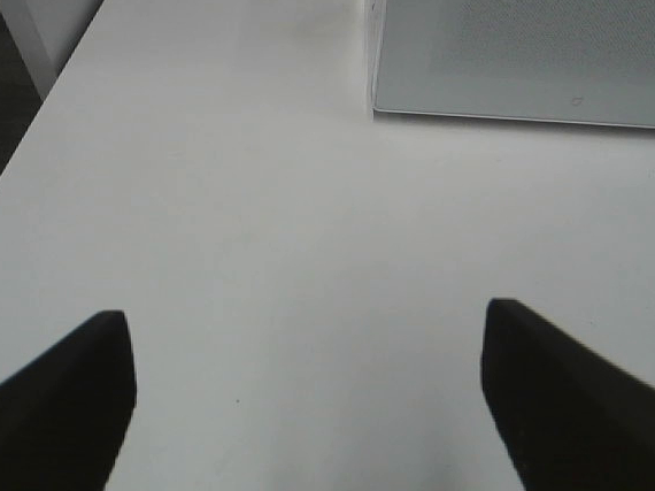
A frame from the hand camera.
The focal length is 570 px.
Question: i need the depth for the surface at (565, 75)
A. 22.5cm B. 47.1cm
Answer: B

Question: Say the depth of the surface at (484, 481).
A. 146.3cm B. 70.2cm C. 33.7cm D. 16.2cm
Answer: C

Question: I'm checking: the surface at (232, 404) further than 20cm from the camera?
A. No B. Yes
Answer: B

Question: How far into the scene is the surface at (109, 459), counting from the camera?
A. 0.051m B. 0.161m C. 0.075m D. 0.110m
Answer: D

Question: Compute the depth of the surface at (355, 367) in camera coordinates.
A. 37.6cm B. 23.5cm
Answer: A

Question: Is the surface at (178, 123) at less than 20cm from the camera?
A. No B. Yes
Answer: A

